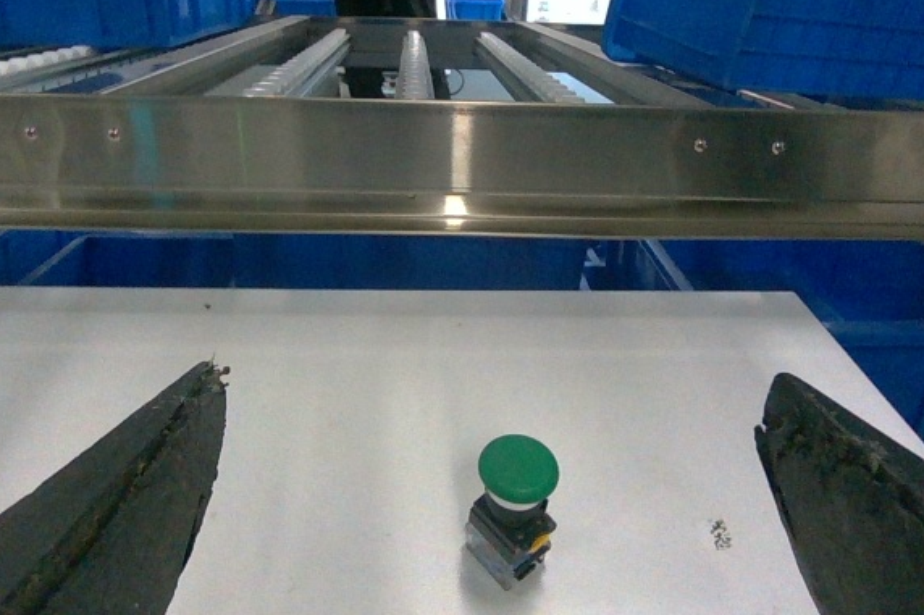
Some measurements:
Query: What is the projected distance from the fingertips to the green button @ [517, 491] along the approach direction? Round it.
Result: 13cm
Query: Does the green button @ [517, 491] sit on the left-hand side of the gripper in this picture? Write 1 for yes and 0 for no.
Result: 0
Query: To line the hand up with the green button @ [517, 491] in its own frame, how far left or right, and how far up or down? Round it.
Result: 3cm right, then 18cm down
